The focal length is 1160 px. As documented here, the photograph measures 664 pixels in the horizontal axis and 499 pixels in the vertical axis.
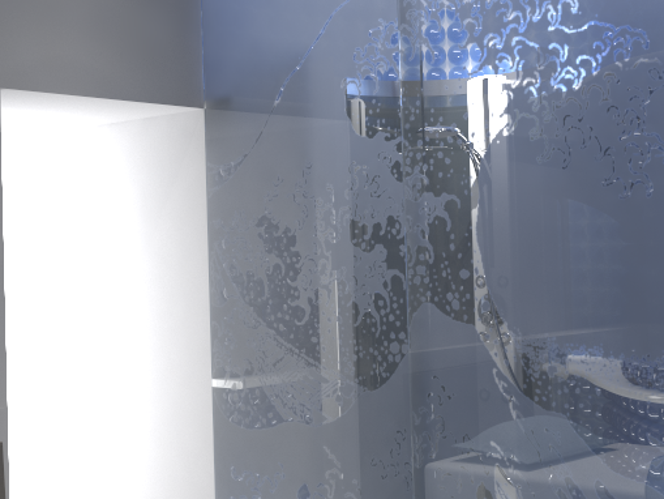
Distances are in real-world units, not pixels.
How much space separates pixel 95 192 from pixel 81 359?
0.77 m

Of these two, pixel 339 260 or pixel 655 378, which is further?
pixel 339 260

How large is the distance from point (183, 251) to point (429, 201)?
1.32 metres

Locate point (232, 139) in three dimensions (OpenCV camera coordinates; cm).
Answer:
(-39, -44, 456)

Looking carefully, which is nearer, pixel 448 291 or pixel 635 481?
pixel 635 481

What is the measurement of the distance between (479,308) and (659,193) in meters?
0.72

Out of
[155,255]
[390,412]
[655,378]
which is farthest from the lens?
[155,255]

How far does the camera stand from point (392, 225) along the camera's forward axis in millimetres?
4045

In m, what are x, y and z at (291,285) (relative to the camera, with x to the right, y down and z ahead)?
(-0.15, 0.13, 4.37)

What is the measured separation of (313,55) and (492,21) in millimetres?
798

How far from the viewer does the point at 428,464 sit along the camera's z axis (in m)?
3.93

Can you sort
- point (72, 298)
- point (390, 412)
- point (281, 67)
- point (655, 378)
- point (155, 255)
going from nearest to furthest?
point (655, 378)
point (390, 412)
point (281, 67)
point (155, 255)
point (72, 298)

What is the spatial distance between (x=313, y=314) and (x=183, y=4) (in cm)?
137

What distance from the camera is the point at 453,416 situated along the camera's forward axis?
3.86 metres

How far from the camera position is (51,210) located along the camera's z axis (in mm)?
5412

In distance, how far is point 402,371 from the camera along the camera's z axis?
4026 mm

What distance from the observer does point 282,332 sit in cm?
440

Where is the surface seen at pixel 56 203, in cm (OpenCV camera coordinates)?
(-129, -22, 538)

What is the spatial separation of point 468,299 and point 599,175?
61cm

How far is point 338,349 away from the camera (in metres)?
4.22

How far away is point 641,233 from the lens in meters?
3.41

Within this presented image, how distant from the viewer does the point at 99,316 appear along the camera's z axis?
17.0 feet
